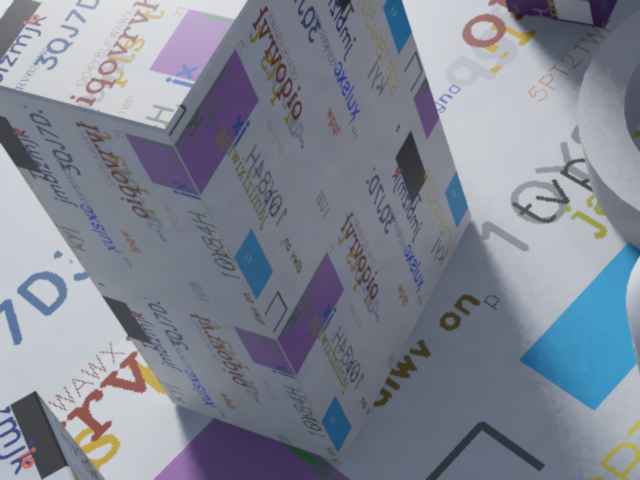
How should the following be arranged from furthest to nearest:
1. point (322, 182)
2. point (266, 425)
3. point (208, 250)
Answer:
point (266, 425)
point (322, 182)
point (208, 250)

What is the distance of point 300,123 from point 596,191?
138 mm

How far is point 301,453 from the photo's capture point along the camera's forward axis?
1.724ft

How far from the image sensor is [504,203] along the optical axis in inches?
22.05

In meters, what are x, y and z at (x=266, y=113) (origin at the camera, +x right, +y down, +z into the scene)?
(-0.014, -0.032, 0.426)

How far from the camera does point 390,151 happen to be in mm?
493

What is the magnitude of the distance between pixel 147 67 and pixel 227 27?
0.070 ft

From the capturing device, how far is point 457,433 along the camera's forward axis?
1.690ft

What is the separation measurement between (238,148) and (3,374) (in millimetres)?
191

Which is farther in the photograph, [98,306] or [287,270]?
[98,306]

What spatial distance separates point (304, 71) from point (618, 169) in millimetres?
134

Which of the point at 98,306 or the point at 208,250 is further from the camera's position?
the point at 98,306

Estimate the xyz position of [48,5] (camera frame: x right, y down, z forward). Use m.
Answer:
(-0.068, -0.059, 0.423)

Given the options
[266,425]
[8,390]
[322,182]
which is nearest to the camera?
[322,182]

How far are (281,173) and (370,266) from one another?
0.07 meters

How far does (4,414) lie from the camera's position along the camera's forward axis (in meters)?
0.47

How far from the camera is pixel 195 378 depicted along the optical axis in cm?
51.8

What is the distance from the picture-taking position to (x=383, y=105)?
0.48 meters

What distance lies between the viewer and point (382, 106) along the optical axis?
48.1 centimetres

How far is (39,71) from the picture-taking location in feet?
1.35

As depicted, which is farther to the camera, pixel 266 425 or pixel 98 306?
pixel 98 306

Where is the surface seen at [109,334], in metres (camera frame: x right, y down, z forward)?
(-0.071, 0.032, 0.572)

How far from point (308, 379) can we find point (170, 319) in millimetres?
43
